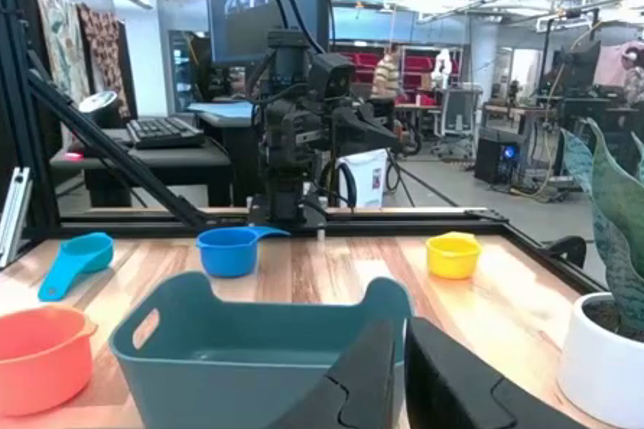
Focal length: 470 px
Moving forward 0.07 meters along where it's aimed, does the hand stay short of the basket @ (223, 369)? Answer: yes
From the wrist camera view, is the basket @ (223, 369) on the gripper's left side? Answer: yes
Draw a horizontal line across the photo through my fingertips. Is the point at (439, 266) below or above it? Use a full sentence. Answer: The point at (439, 266) appears above the fingertips in the photo.
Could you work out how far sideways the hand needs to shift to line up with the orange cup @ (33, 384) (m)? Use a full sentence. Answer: The side-to-side move that centers the gripper on the orange cup @ (33, 384) is 0.242 meters left.
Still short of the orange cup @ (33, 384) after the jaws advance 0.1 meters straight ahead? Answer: yes
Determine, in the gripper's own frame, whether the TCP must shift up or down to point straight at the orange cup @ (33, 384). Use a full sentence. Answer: In the gripper's frame, the vertical direction toward the orange cup @ (33, 384) is down.
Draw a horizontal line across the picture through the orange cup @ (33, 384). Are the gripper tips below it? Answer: No.
